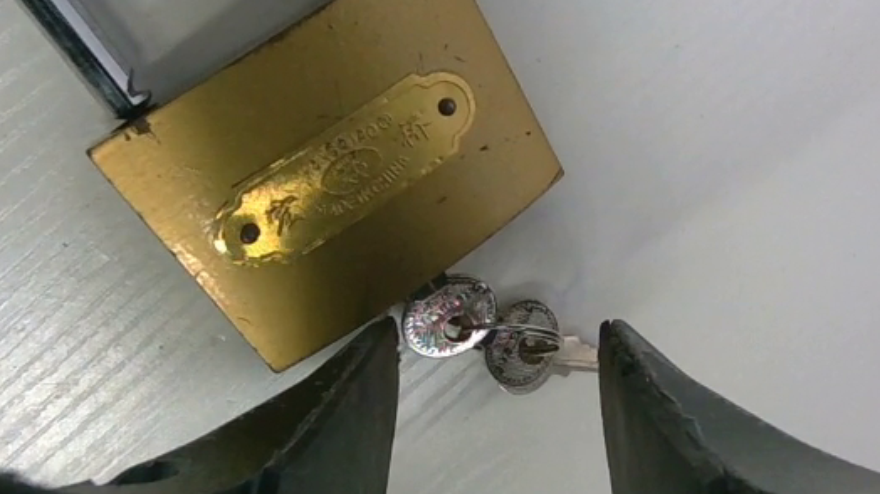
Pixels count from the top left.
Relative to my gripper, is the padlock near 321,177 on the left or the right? left
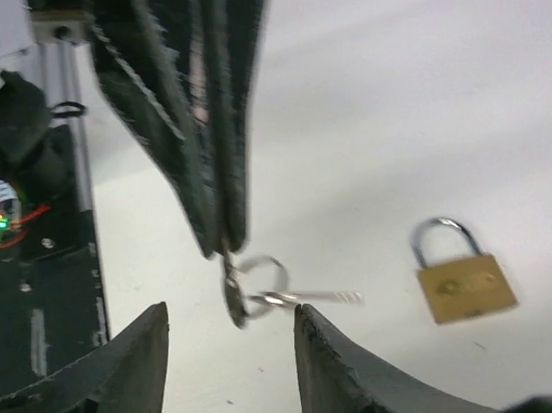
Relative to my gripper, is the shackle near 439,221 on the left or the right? right
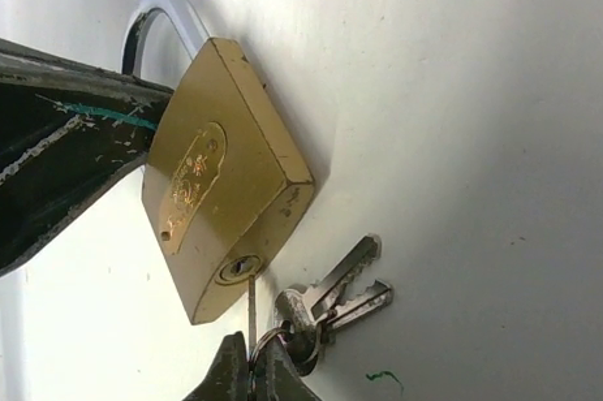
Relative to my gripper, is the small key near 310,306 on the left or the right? right
